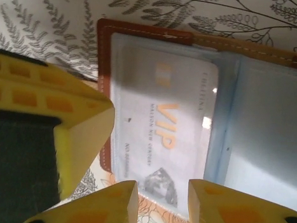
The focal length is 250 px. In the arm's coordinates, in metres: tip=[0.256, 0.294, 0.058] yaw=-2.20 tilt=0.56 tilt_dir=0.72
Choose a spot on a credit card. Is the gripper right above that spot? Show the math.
Credit card: pixel (171, 128)
Going straight down, the gripper lands at: (198, 150)
Gap right in the picture: about -0.016 m
Gap up in the picture: about 0.008 m
Picture right, in the arm's axes = (cos(yaw), sin(yaw)) = (cos(-2.20), sin(-2.20)) = (-0.589, -0.808)
Picture up, in the arm's axes = (-sin(yaw), cos(yaw)) = (0.808, -0.589)
Move = gap right * picture right + gap up * picture up = -0.016 * (-0.589, -0.808) + 0.008 * (0.808, -0.589) = (0.016, 0.008) m
Target = tip + move = (0.256, 0.294) + (0.016, 0.008) = (0.272, 0.302) m
Length of the move = sqrt(0.016^2 + 0.008^2) = 0.018 m
Lined up (within 0.02 m)? 0.018 < 0.02, so yes
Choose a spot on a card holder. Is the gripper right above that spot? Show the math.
Card holder: pixel (104, 51)
Going straight down, the gripper lands at: (198, 150)
Gap right in the picture: about -0.063 m
Gap up in the picture: about 0.043 m
Picture right, in the arm's axes = (cos(yaw), sin(yaw)) = (cos(-2.20), sin(-2.20)) = (-0.589, -0.808)
Picture up, in the arm's axes = (-sin(yaw), cos(yaw)) = (0.808, -0.589)
Move = gap right * picture right + gap up * picture up = -0.063 * (-0.589, -0.808) + 0.043 * (0.808, -0.589) = (0.072, 0.026) m
Target = tip + move = (0.256, 0.294) + (0.072, 0.026) = (0.328, 0.320) m
Length of the move = sqrt(0.072^2 + 0.026^2) = 0.077 m
Lined up (within 0.02 m)? 0.077 >= 0.02, so no
